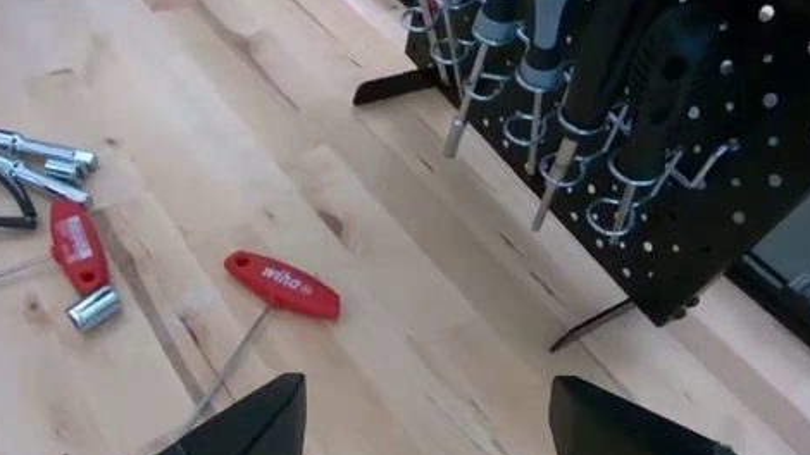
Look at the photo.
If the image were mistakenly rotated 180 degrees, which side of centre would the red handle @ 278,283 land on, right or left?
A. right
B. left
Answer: A
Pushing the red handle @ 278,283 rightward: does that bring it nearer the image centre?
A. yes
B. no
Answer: A
